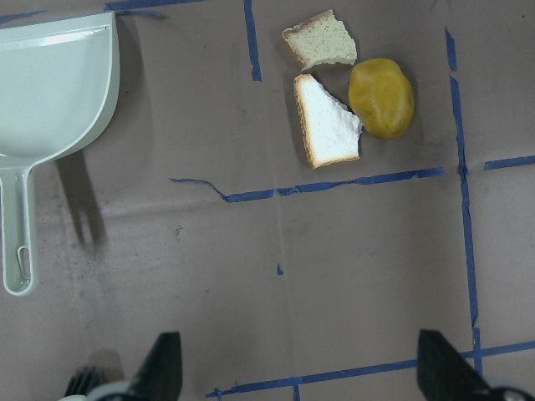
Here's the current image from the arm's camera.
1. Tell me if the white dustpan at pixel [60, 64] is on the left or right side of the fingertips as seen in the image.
Left
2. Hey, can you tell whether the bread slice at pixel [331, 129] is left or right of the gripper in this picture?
Right
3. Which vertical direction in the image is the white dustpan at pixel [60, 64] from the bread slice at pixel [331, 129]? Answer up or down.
Up
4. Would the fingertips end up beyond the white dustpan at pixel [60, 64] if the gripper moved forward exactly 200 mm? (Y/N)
N
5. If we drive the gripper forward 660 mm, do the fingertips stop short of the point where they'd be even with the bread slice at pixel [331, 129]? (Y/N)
N
